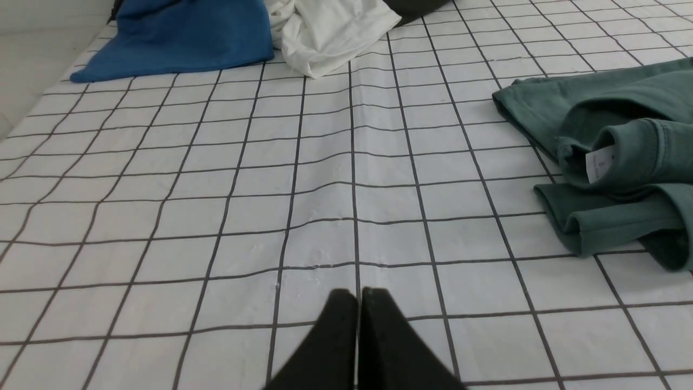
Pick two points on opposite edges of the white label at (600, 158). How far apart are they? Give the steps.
Physical span: about 1.6 cm
Opposite edges: (598, 149), (604, 175)
Apparent span = sqrt((604 - 598)^2 + (175 - 149)^2) = 27 px
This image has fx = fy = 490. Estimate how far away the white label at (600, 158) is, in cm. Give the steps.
Distance = focal length * physical span / apparent span = 490 * 1.6 / 27 = 29.0 cm
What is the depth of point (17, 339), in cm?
28.1
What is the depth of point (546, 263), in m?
0.292
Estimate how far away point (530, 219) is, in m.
0.323
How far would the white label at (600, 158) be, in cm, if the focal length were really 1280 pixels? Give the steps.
Distance = focal length * physical span / apparent span = 1280 * 1.6 / 27 = 75.9 cm
